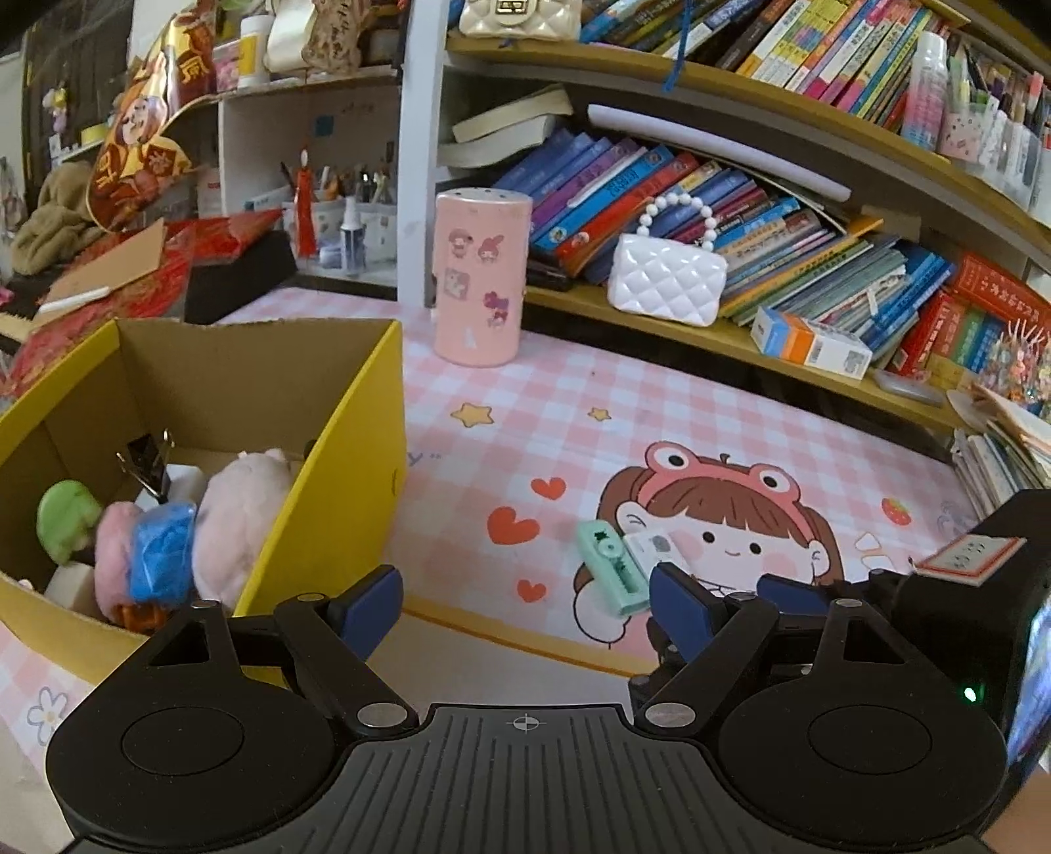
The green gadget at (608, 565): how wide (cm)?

2.6 centimeters

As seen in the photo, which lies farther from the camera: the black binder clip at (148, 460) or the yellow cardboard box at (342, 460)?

the black binder clip

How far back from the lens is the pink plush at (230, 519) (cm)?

19.5 centimeters

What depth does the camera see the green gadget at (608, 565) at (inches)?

10.9 inches

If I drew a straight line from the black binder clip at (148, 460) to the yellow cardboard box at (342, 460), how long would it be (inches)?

6.0 inches

